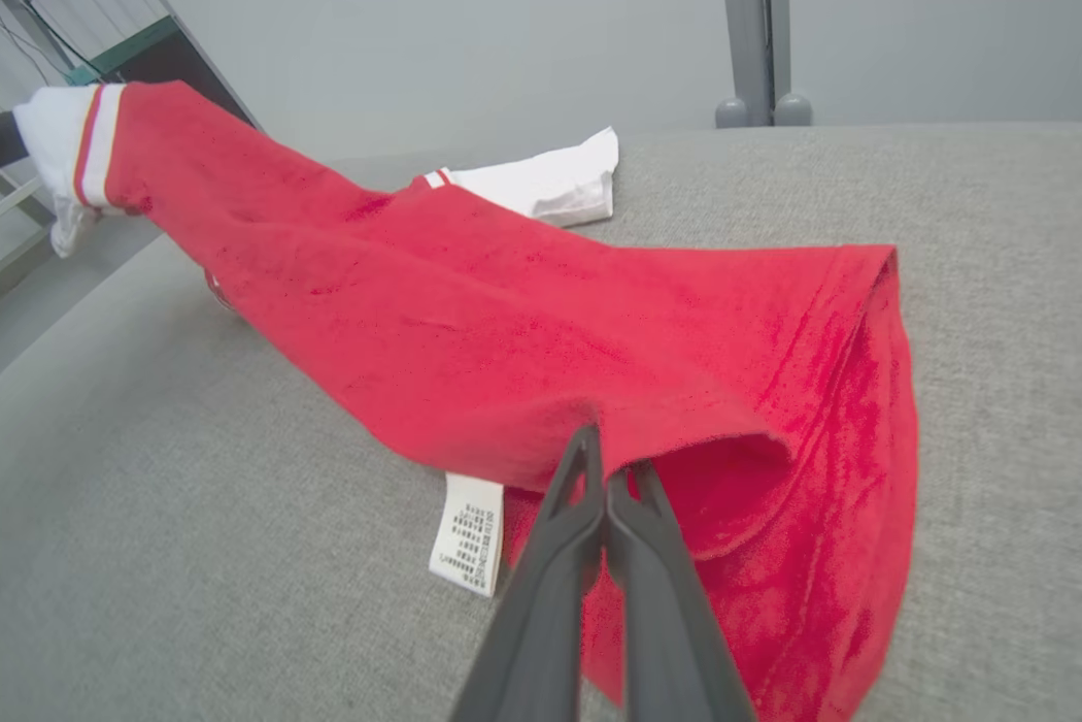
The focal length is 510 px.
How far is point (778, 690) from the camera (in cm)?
10.8
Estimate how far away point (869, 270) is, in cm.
16.3
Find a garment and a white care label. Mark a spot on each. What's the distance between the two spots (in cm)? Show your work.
Garment: pixel (554, 330), depth ≈ 16.3 cm
White care label: pixel (467, 532), depth ≈ 14.5 cm
Difference in the image plane ≈ 6.4 cm
Depth difference = 16.3 − 14.5 = 1.8 cm
Distance = √(difference in the image plane² + depth difference²) = √(6.4² + 1.8²) = 6.6 cm
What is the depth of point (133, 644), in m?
0.182
